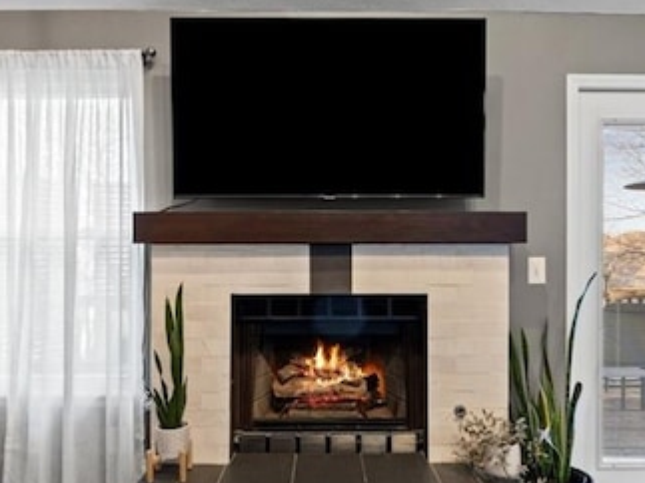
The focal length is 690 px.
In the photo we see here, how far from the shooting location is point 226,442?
2.89 meters

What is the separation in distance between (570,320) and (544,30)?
1.31m

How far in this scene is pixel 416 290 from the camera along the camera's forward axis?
2.93 metres

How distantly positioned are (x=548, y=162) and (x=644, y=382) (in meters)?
1.10

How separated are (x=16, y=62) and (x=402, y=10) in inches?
65.9

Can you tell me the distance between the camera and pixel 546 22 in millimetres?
3092

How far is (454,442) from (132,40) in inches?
87.8

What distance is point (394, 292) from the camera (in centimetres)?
293

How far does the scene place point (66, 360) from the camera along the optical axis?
114 inches

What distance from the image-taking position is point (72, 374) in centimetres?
291

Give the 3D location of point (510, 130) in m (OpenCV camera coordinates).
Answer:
(0.84, -0.50, 3.09)

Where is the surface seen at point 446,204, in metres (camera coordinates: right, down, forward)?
(0.55, -0.16, 3.07)

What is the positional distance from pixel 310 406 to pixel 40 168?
156 cm

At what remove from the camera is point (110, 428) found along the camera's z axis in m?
2.90

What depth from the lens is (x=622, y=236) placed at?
311 cm

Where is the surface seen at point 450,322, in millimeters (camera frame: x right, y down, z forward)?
(547, 348, 2925)

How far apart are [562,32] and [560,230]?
0.89m

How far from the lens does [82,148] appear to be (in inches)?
116
